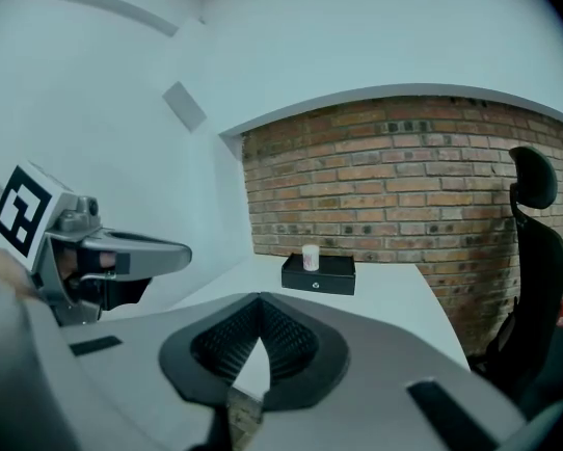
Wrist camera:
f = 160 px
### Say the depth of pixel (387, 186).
564 mm.

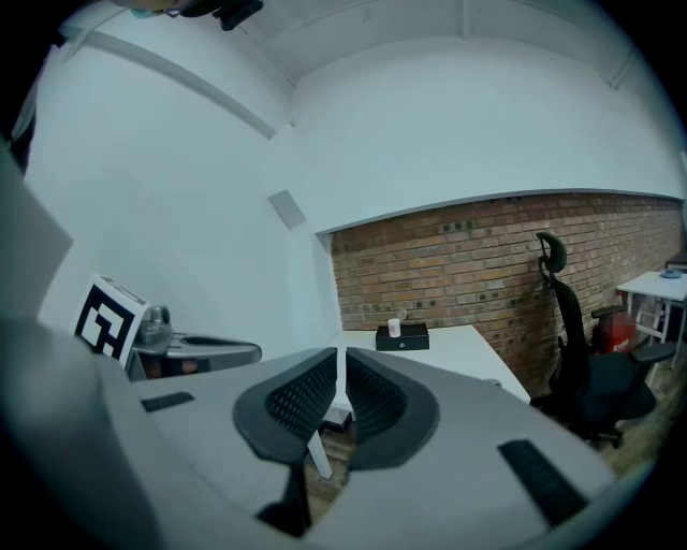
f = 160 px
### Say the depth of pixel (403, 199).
752 mm.

